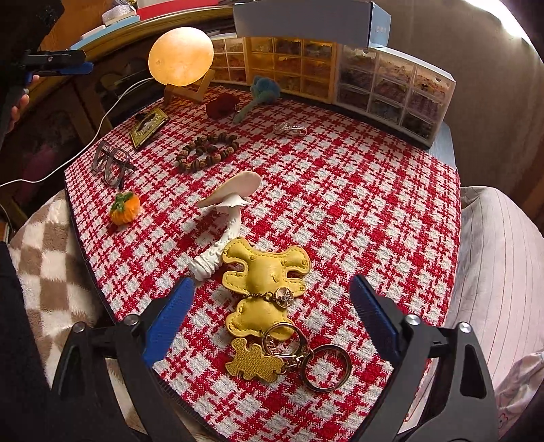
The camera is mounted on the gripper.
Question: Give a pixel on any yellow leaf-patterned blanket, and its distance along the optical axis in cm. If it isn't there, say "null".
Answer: null

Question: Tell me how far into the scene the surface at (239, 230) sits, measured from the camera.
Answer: 15.7 cm.

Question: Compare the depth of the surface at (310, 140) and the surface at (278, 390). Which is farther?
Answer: The surface at (310, 140), I'd say.

